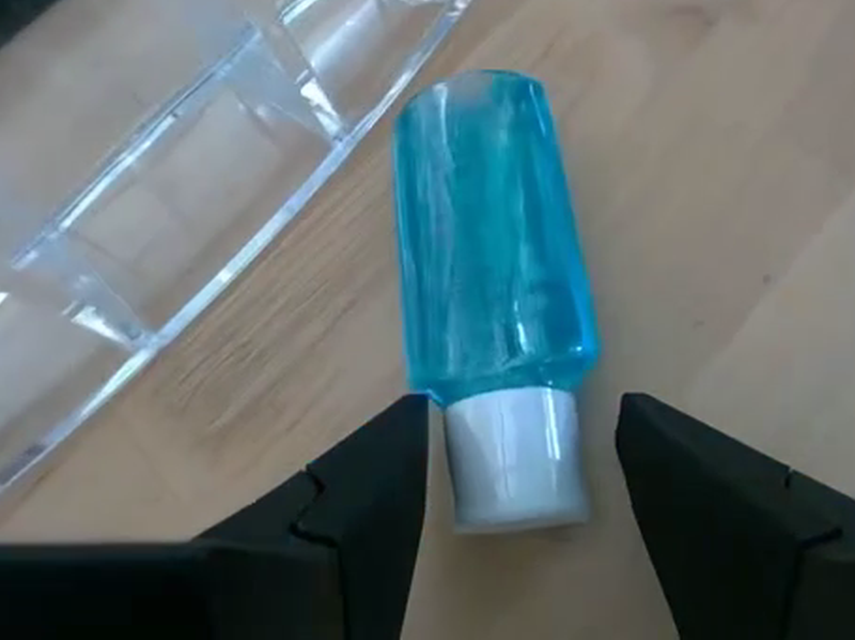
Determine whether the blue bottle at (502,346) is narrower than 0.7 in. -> No
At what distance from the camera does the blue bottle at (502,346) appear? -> About 9.3 cm
